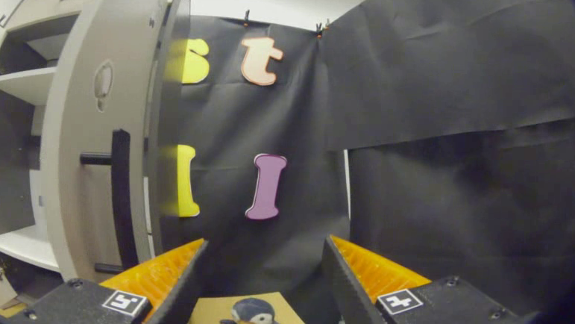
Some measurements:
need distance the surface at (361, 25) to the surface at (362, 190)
Looks like 79.3 cm.

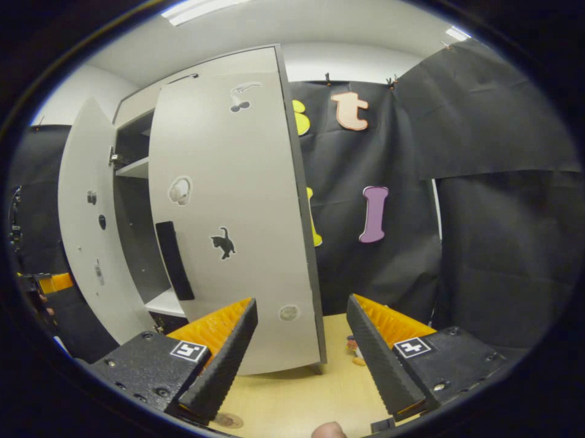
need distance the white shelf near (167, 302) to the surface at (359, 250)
Looks like 90.0 cm.

